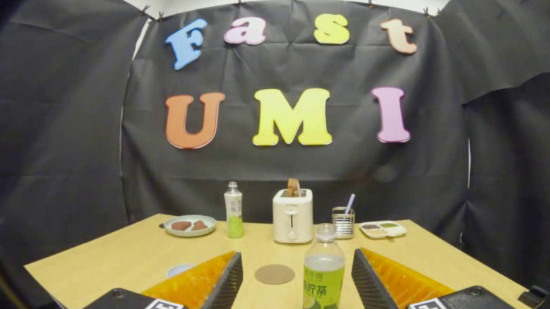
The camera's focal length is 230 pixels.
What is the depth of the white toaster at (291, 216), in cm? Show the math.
Actual size ≈ 11.7 cm
Edge pixels: (273, 216), (312, 216)
Apparent size = 312 - 273 = 39 px
Distance = focal length · actual size / apparent size = 230 · 11.7 / 39 = 69.0 cm
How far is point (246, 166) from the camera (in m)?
0.963
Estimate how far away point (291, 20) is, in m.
1.007
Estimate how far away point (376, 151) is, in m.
0.962
